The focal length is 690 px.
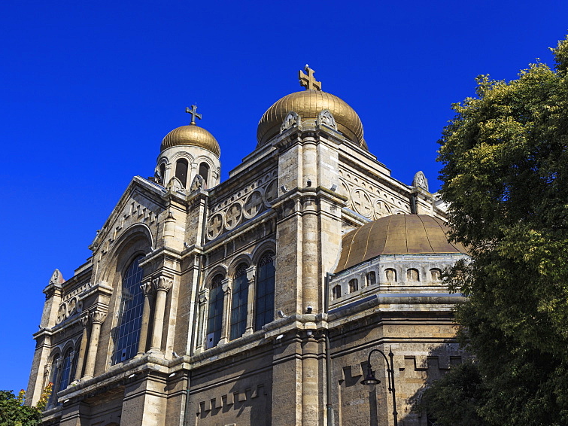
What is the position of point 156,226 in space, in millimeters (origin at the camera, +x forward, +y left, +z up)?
(31339, 5840, -635)

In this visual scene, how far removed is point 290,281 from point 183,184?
1604cm

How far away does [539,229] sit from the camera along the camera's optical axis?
42.1ft

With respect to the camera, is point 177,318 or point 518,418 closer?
point 518,418

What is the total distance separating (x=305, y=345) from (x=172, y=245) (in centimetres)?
1010

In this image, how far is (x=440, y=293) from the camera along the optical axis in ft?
68.0

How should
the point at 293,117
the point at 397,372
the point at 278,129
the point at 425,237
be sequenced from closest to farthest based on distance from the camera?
the point at 397,372 → the point at 425,237 → the point at 293,117 → the point at 278,129

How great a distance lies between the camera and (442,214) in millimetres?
31504

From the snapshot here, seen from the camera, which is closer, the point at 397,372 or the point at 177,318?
the point at 397,372

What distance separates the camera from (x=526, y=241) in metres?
12.5

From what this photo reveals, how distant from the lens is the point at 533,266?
12320 mm

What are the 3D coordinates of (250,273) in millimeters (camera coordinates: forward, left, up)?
(25857, 1271, -2266)

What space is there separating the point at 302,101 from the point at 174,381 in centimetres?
1431

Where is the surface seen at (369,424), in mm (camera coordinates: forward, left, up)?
(19406, -2360, -5875)

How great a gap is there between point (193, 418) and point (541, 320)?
51.1 ft

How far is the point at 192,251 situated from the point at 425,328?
11.7 m

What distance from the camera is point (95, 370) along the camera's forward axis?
31282mm

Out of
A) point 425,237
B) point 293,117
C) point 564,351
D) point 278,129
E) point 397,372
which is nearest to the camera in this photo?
point 564,351

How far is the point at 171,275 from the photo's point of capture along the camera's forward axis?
2896 cm

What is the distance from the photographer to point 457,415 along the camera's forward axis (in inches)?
616

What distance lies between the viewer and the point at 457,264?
51.5 ft

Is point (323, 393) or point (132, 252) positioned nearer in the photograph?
point (323, 393)

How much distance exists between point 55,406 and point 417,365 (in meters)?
20.6
